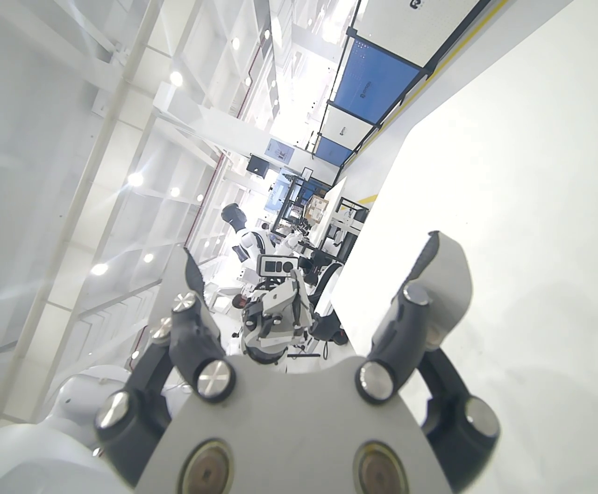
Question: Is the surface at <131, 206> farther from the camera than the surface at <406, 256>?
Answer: Yes.

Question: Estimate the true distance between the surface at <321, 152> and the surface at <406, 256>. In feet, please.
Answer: Approx. 17.6 feet.

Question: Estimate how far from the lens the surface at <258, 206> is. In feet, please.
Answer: Approx. 19.2 feet.

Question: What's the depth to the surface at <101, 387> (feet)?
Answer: Approx. 1.3 feet.

